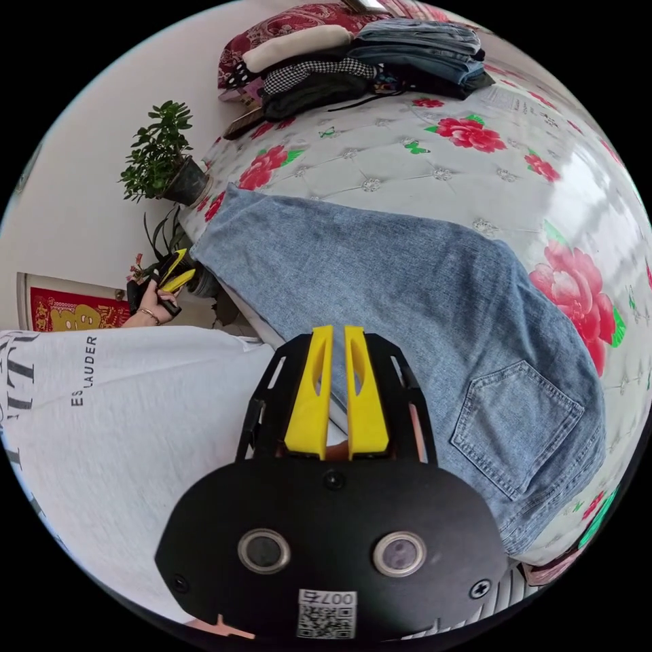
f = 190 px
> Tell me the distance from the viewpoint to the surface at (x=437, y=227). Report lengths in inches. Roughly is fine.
approximately 9in
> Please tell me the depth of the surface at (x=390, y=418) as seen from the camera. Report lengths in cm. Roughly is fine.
approximately 7cm
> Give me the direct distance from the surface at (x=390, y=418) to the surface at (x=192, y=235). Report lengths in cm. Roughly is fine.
approximately 91cm
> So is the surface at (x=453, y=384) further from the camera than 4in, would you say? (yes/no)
yes
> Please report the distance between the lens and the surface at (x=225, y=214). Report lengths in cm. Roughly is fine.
approximately 45cm
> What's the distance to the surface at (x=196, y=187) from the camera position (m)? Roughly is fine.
approximately 0.59m
